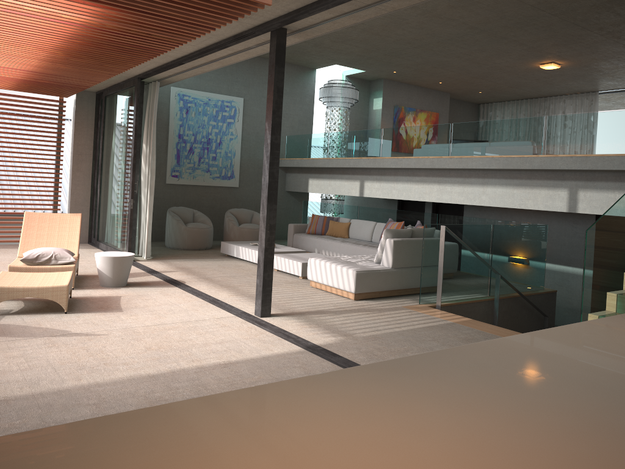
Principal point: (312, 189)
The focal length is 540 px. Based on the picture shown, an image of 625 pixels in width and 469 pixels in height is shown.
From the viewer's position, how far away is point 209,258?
936cm

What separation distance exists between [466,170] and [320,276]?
11.0 feet

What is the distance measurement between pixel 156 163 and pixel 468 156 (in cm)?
638

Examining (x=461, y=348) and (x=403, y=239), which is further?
(x=403, y=239)

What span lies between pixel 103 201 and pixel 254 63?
482cm

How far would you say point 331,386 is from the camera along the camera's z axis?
4.12 feet

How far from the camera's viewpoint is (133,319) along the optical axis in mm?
5210

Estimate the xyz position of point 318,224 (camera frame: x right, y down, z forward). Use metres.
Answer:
(0.13, 0.69, 10.62)

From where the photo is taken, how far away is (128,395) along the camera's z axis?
3396 millimetres

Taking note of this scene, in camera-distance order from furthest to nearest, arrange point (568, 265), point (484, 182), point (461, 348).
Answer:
point (568, 265) > point (484, 182) > point (461, 348)

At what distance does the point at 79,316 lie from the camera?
205 inches

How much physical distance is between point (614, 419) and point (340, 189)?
33.8 ft

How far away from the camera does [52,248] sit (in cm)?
649

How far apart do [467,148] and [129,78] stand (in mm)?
5631

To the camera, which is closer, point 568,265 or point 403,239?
point 403,239

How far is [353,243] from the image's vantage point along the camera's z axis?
9.28 meters

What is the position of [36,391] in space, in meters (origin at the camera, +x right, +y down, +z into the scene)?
(-1.73, 1.27, 3.38)

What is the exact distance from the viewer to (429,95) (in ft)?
50.3

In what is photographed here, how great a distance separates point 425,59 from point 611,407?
11397 mm

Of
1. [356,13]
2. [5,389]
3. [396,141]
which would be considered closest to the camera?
[5,389]

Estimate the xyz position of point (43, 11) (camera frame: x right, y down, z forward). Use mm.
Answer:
(-2387, -1574, 4789)

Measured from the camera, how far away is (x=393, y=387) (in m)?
1.27

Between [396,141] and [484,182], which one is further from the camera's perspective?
[396,141]
